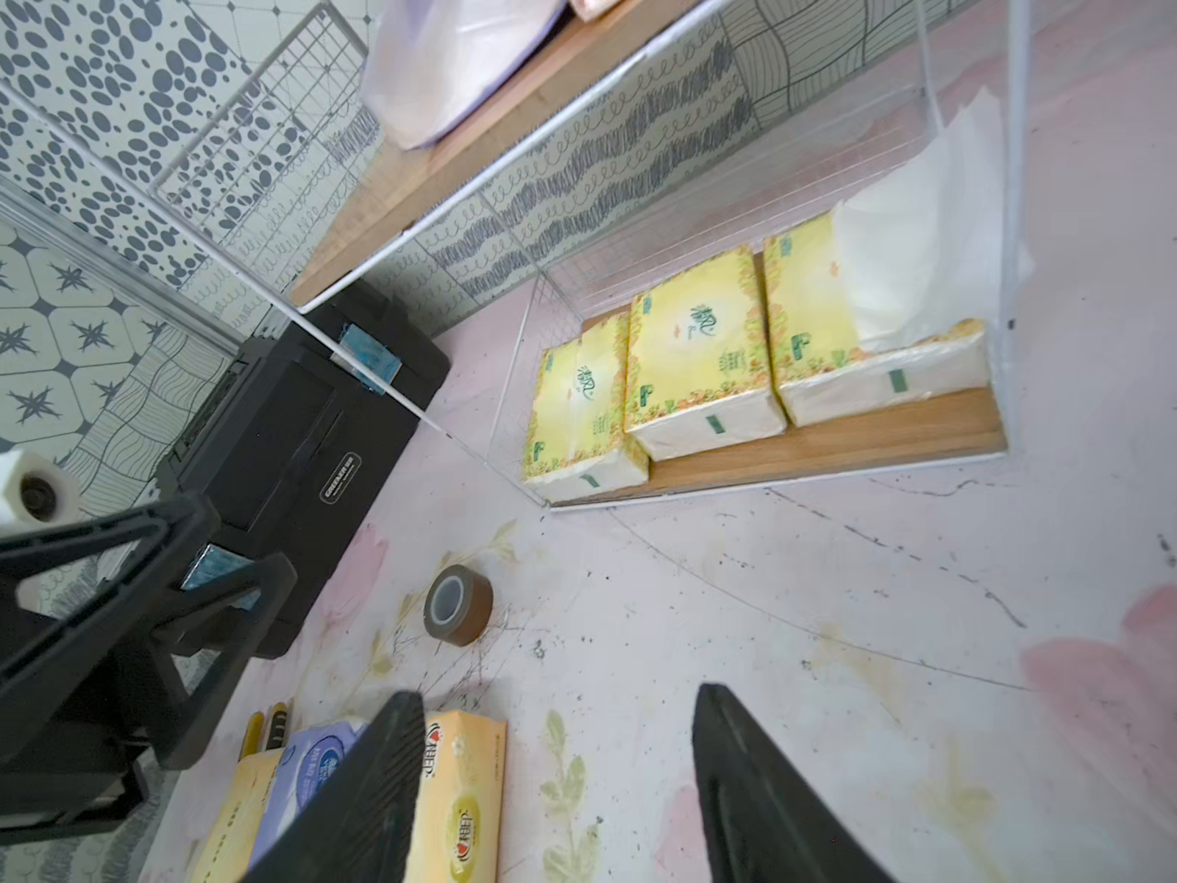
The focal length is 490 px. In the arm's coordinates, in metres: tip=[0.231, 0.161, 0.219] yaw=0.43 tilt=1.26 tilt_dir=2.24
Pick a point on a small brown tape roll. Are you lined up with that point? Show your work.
Small brown tape roll: pixel (460, 596)
Spot straight below the gripper: (831, 819)
Gap right in the image ≈ -0.230 m
Gap up in the image ≈ 0.145 m
Image right, in the arm's axes = (cos(yaw), sin(yaw)) = (cos(0.43), sin(0.43)) = (0.909, 0.417)
Image up, in the arm's axes = (-sin(yaw), cos(yaw)) = (-0.417, 0.909)
Move = gap right · image right + gap up · image up = -0.230 · (0.909, 0.417) + 0.145 · (-0.417, 0.909) = (-0.270, 0.036) m
New position = tip + move = (0.231, 0.161) + (-0.270, 0.036) = (-0.039, 0.197) m
Length of the move = √((-0.270)² + 0.036²) = 0.272 m
Lined up (within 0.02 m)? 0.272 ≥ 0.02, so no
